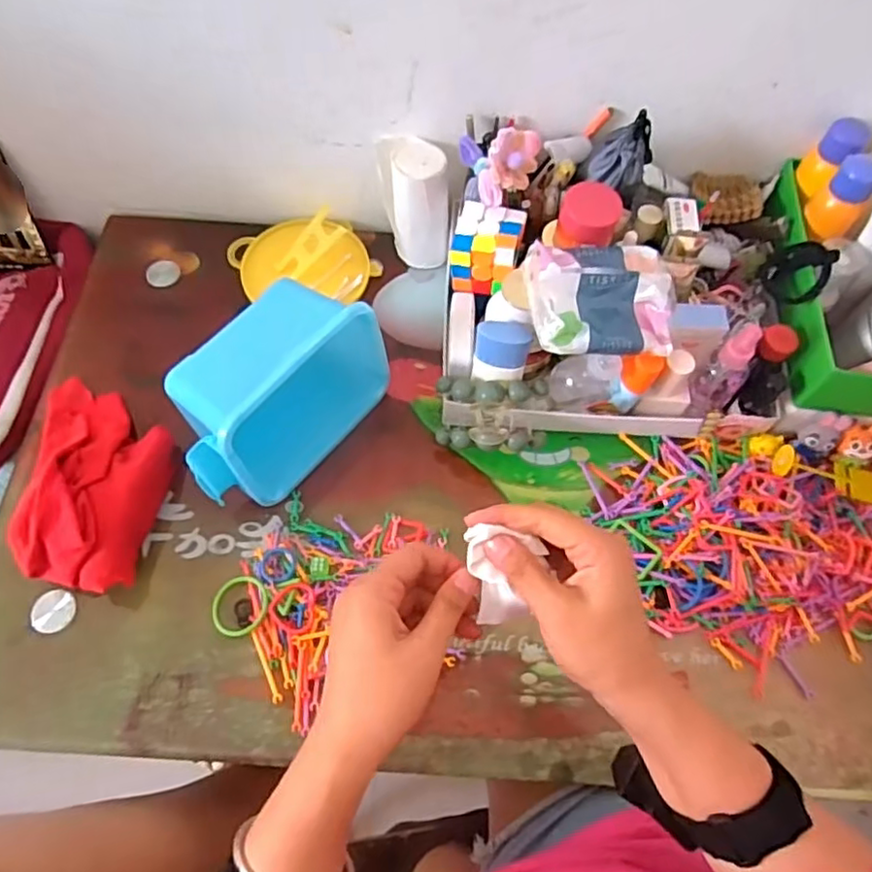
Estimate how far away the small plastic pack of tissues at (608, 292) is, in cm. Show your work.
Endpoints: (527, 300), (675, 300)
True span ≈ 11.7 cm
Span in the image = 675 - 527 = 148 px
Focal length ≈ 650 px
Distance = focal length × true span / span in the image = 650 × 11.7 / 148 = 51.4 cm
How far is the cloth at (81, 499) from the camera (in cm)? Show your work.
Endpoints: (119, 394), (59, 586)
True span ≈ 17.4 cm
Span in the image = √((119 - 59)² + (586 - 394)²) = 201 px
Distance = focal length × true span / span in the image = 650 × 17.4 / 201 = 56.3 cm
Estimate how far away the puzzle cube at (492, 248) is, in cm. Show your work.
Endpoints: (493, 207), (476, 295)
True span ≈ 8.0 cm
Span in the image = √((493 - 476)² + (295 - 207)²) = 90 px
Distance = focal length × true span / span in the image = 650 × 8.0 / 90 = 57.8 cm
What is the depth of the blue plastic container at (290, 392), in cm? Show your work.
Endpoints: (188, 469), (374, 314)
True span ≈ 21.1 cm
Span in the image = √((374 - 188)² + (469 - 314)²) = 242 px
Distance = focal length × true span / span in the image = 650 × 21.1 / 242 = 56.7 cm
